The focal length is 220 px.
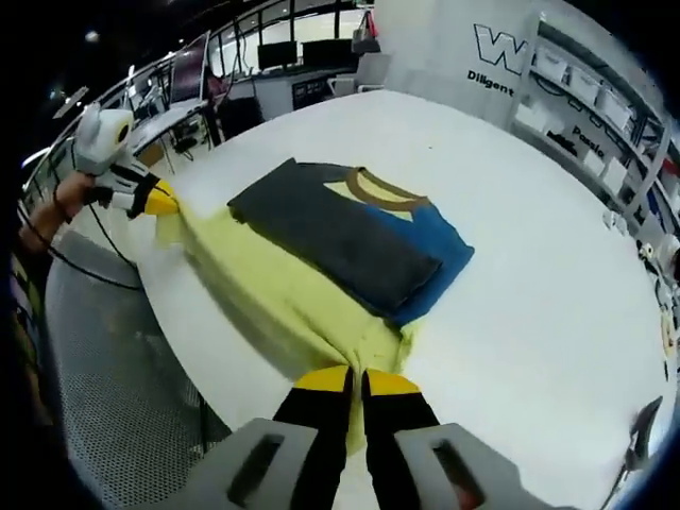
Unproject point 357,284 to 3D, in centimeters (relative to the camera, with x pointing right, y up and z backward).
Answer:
(0.5, -1.9, -23.1)

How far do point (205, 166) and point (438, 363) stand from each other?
580 mm

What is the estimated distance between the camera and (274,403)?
0.543 feet

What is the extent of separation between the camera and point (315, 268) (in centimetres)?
24.6

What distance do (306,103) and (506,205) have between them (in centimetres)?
223.1

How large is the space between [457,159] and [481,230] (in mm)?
227

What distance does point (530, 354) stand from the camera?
189 mm

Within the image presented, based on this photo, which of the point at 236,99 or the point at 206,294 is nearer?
the point at 206,294

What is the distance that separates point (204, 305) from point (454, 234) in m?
0.325

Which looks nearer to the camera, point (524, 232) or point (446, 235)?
point (446, 235)

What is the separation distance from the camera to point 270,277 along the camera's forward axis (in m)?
0.233

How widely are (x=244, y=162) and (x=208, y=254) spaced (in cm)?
30.2

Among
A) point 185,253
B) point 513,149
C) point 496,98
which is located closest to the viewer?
point 185,253

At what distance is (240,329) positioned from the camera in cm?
20.4

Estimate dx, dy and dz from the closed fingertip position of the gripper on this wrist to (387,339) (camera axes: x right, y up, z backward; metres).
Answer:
(0.021, -0.015, -0.076)

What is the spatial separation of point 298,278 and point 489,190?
385mm

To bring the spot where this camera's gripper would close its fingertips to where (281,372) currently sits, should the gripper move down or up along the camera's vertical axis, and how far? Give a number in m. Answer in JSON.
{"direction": "down", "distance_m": 0.044}

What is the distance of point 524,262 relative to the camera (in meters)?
0.266

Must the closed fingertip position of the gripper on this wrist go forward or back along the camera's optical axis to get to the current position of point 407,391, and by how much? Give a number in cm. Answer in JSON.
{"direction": "back", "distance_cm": 4.6}

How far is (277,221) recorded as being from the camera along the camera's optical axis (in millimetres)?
280

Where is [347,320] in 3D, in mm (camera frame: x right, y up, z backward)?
(-5, -53, -213)

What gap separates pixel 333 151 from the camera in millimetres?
412

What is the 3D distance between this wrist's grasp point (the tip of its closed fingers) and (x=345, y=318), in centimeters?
8.8

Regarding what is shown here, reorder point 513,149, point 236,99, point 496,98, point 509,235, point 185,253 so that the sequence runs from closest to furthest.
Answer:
point 185,253 < point 509,235 < point 513,149 < point 496,98 < point 236,99

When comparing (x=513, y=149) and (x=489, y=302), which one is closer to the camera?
(x=489, y=302)

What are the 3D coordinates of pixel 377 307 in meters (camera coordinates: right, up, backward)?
(0.024, -0.042, -0.218)

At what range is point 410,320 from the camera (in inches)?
8.18
